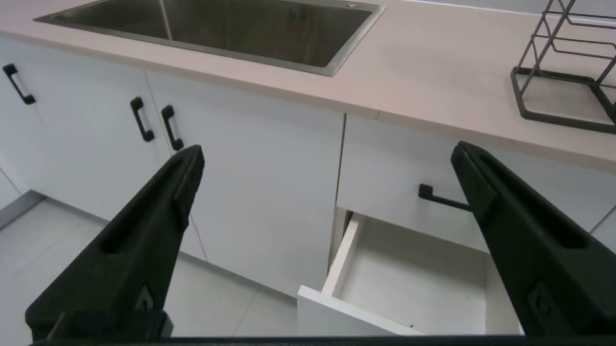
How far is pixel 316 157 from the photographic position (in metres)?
0.573

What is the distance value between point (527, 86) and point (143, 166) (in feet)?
2.606

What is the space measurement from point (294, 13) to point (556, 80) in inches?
23.45

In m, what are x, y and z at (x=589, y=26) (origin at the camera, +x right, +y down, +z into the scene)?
(0.661, -0.344, 0.777)

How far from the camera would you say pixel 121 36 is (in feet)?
2.106

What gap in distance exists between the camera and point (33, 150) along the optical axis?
0.950 metres

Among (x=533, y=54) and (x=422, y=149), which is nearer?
(x=422, y=149)

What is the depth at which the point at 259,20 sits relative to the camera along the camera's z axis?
2.916 feet

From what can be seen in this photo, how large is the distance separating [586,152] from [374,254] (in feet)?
1.467

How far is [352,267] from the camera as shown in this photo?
28.56 inches

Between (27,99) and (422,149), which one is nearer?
(422,149)

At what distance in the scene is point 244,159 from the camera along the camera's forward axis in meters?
0.642

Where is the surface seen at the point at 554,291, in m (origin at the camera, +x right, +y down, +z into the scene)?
(0.058, 0.028, 0.077)

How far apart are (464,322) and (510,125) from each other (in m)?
0.431

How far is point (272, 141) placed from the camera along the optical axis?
585 millimetres

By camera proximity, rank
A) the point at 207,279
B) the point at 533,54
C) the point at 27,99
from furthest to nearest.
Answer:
1. the point at 207,279
2. the point at 27,99
3. the point at 533,54

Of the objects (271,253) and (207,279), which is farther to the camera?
(207,279)

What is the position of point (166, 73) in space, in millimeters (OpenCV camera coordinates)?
(-241, -168, 557)

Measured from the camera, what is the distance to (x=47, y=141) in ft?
2.903

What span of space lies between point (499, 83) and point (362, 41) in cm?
26.2

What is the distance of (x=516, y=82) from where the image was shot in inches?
20.08

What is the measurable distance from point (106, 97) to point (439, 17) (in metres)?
0.769

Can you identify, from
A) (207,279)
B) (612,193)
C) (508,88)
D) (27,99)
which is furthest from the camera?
(207,279)
